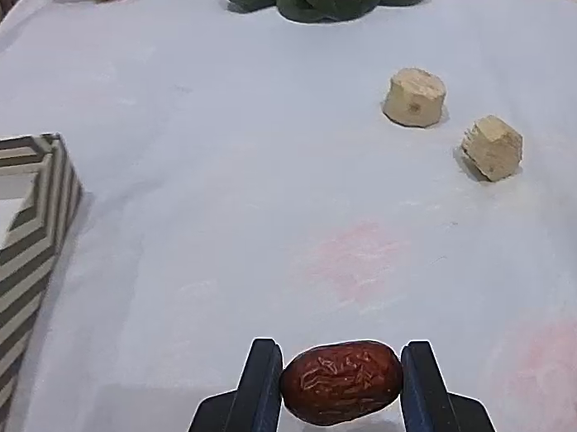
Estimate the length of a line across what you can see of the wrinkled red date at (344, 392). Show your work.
Physical size ≈ 1.8 cm
Endpoints: (332, 343), (351, 420)
Apparent size = sqrt((351 - 332)^2 + (420 - 343)^2) = 79 px
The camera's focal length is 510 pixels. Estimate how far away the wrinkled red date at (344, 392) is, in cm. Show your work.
Depth = focal length * physical size / apparent size = 510 * 1.8 / 79 = 11.6 cm
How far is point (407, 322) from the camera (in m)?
0.185
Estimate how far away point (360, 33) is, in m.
0.339
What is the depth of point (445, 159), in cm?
24.7
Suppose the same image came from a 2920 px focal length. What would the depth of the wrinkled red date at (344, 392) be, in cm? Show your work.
Depth = focal length * physical size / apparent size = 2920 * 1.8 / 79 = 66.5 cm
